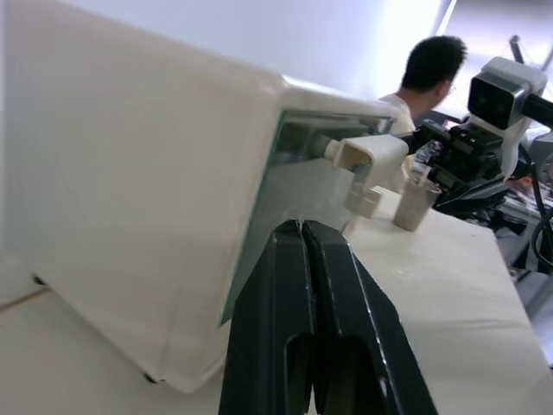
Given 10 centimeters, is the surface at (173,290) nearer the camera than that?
Nope.
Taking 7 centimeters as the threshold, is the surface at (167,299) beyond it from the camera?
Yep.
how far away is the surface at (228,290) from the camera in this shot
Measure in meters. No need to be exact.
0.16
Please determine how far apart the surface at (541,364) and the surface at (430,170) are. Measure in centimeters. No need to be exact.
23
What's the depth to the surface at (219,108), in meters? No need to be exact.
0.13
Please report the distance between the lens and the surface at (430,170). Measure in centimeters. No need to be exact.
32
